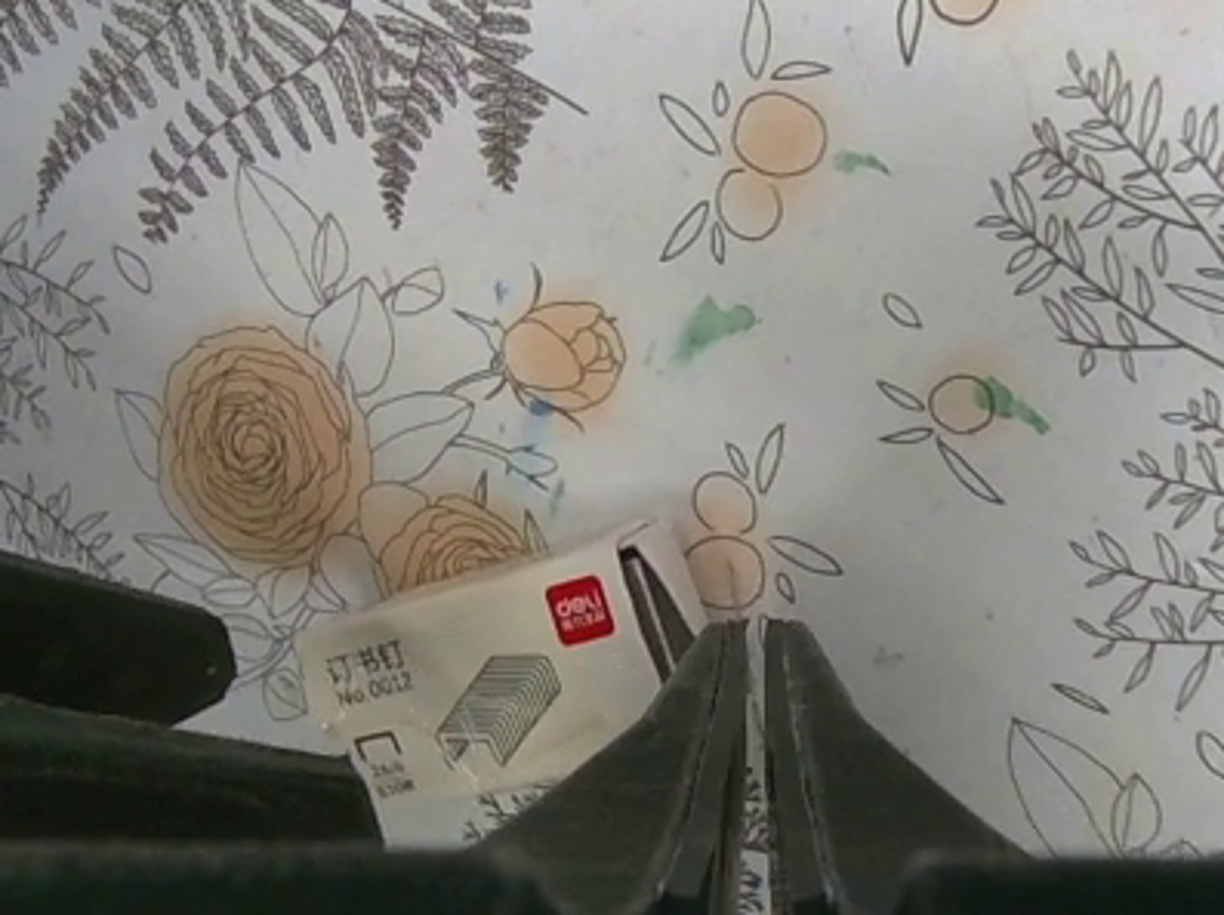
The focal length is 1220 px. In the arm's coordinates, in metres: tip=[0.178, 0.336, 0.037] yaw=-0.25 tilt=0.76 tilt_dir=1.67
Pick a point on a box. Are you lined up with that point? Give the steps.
Box: pixel (473, 685)
Going straight down, the gripper lands at: (808, 606)
Offset right in the picture ≈ -0.043 m
Offset up in the picture ≈ -0.010 m
Picture right, in the arm's axes = (cos(yaw), sin(yaw)) = (cos(-0.25), sin(-0.25)) = (0.969, -0.247)
Picture up, in the arm's axes = (-sin(yaw), cos(yaw)) = (0.247, 0.969)
Move = offset right × picture right + offset up × picture up = -0.043 × (0.969, -0.247) + (-0.010) × (0.247, 0.969) = (-0.044, 0.001) m
New position = tip + move = (0.178, 0.336) + (-0.044, 0.001) = (0.134, 0.337) m
Distance to move = √((-0.044)² + 0.001²) = 0.044 m
Lined up (within 0.02 m)? 0.044 ≥ 0.02, so no
